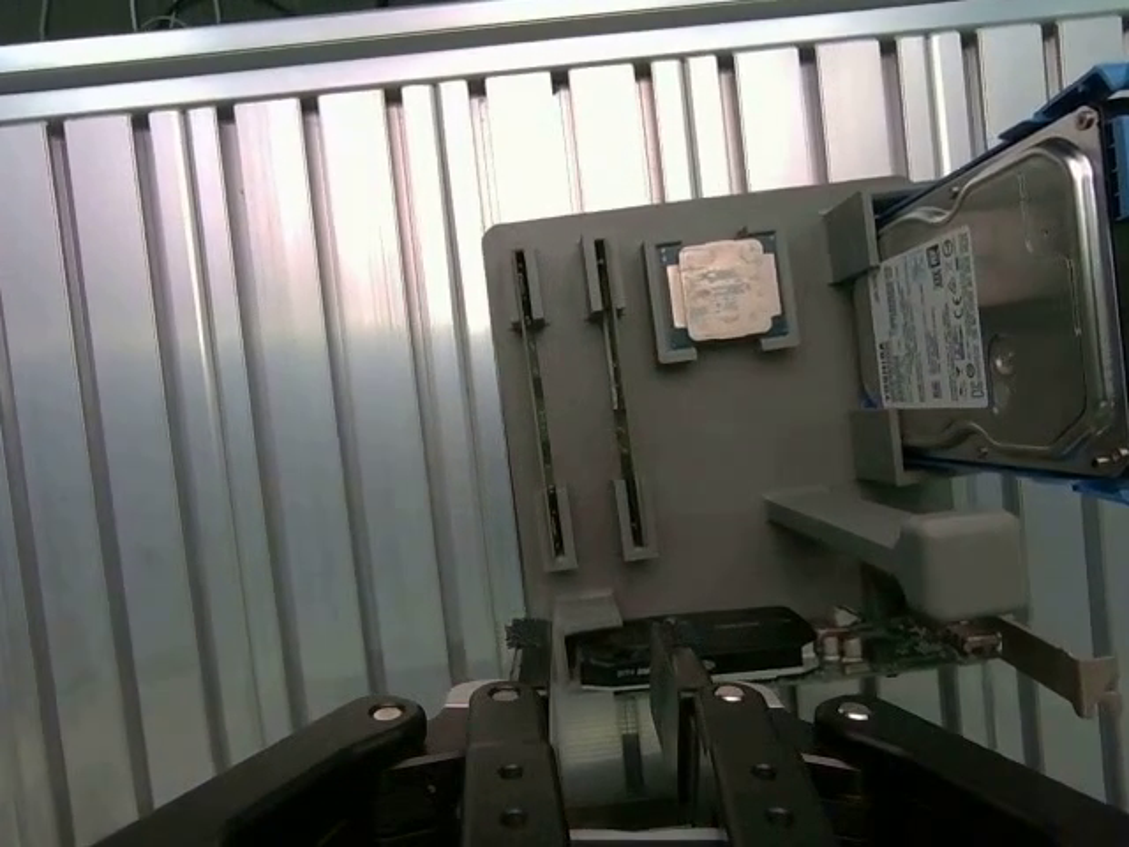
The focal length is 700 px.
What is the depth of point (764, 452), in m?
0.325
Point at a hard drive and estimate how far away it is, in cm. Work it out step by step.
Position in the image: (990, 327)
Edge pixels: (979, 160), (997, 465)
Size in the image = √((997 − 979)² + (465 − 160)²) = 306 px
Physical size ≈ 10.2 cm
Distance = focal length × physical size / size in the image = 700 × 10.2 / 306 = 23.3 cm
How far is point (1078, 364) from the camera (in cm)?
19.1
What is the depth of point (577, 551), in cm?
32.3
